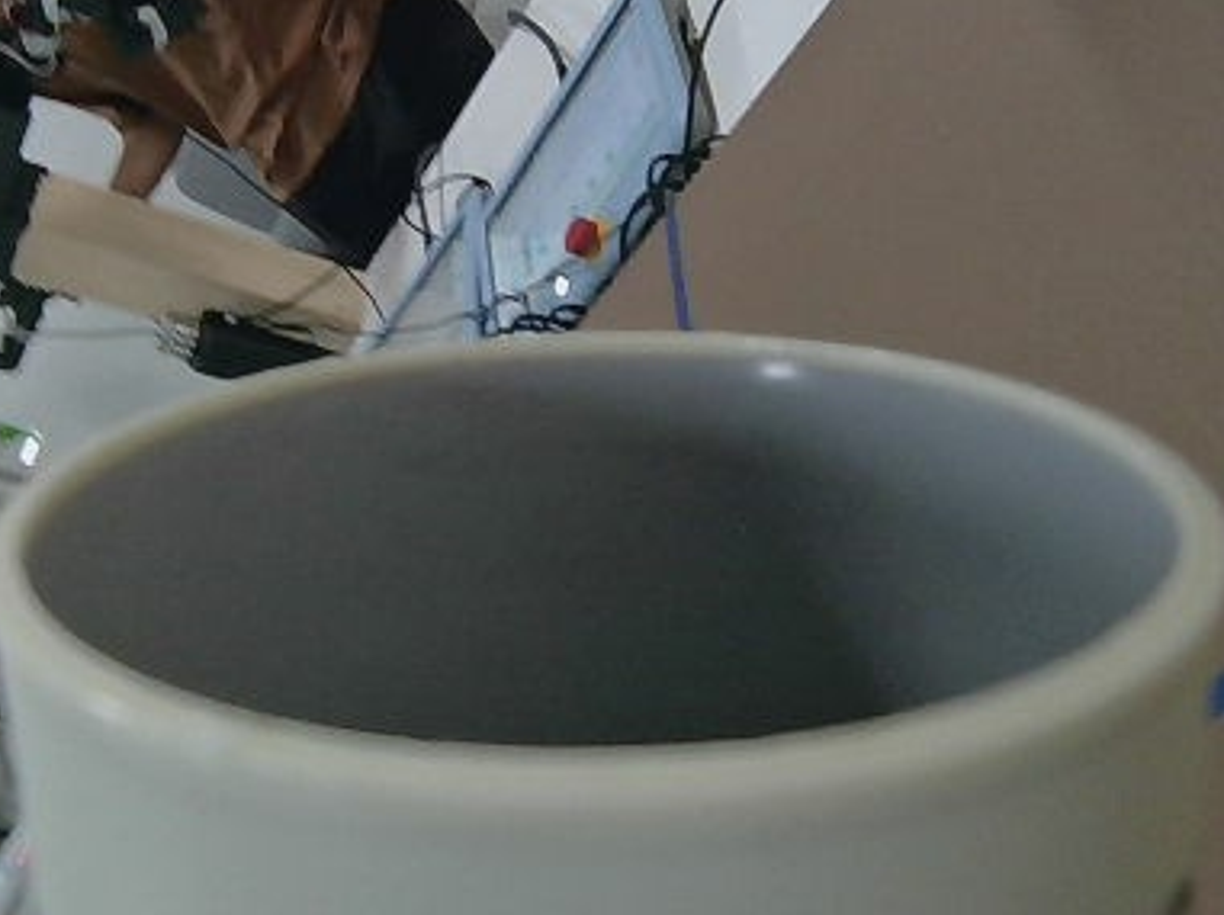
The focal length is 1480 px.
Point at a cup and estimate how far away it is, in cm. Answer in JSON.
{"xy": [579, 701], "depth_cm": 14.8}
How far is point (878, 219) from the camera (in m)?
0.61
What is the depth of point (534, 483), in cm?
14.5
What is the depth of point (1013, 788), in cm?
7.5
